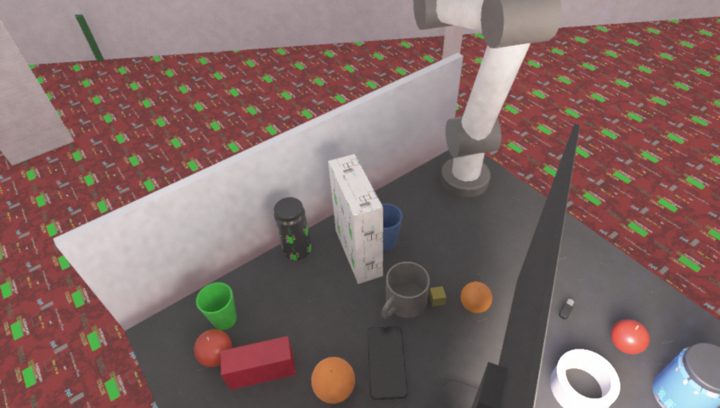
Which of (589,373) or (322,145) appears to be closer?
(589,373)

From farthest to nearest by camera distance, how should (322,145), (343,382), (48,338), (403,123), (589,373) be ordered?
(48,338) → (403,123) → (322,145) → (589,373) → (343,382)

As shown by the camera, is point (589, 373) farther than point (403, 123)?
No

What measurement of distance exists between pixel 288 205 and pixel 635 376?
73.7 centimetres

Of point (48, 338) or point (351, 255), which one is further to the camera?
point (48, 338)

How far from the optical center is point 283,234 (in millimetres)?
1023

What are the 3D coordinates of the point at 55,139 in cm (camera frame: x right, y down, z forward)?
(-154.4, -32.5, 244.6)

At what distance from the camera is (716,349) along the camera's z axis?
78.2 cm

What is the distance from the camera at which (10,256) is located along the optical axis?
2.009m

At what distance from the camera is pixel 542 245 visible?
61.8 cm

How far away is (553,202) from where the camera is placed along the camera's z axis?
25.14 inches

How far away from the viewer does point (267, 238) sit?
1.181m

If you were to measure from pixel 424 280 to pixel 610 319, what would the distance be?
0.377m

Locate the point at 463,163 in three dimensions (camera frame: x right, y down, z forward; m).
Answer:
(0.248, -0.097, 1.158)

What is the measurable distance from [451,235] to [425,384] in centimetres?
36.3

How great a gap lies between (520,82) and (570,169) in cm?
233.1

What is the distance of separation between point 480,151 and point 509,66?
0.880 feet

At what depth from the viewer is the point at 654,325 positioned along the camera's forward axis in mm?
953

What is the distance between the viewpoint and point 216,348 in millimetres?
891

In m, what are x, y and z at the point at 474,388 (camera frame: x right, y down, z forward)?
(0.207, 0.333, 0.873)

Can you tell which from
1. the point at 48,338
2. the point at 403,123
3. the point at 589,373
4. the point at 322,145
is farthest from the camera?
the point at 48,338

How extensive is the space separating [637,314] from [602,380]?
18.6cm

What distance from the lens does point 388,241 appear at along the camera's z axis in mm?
1072
